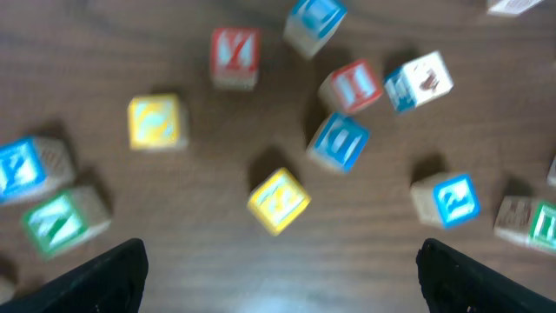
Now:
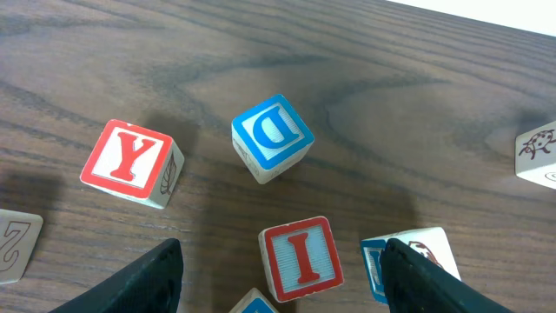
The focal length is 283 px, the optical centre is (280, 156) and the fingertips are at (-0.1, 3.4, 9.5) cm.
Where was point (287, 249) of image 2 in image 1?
[344, 82]
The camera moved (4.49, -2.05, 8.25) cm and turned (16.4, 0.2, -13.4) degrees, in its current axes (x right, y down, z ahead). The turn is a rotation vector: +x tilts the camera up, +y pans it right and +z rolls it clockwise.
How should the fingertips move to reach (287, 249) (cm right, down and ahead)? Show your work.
Same point in image 1: (344, 82)
Lens distortion: small
Corrected for the turn = (344, 82) rotated by (-16.4, -0.2, 13.4) degrees = (347, 180)
Disparity in y = 180 - 249 = -69 px
Pixels from centre = 180 - 156 = 24 px
Depth = (focal length * move down - pixels from centre * move ahead) / disparity = (283 * (-2.05) - 24 * 8.25) / (-69) = (-580.15 - 198) / (-69) = -778.15 / (-69) = 11.3 cm
Right of the camera = (x - centre x) * depth / focal length = (287 - 280) * 11.3 / 283 = 0.3 cm
Down from the camera = (y - centre y) * depth / focal length = (249 - 156) * 11.3 / 283 = 3.7 cm
Offset = (right, down, depth) - fingertips = (0.3, 3.7, 11.3) - (-0.1, 3.4, 9.5) = (0.4, 0.3, 1.8) cm
Between the fingers? maybe
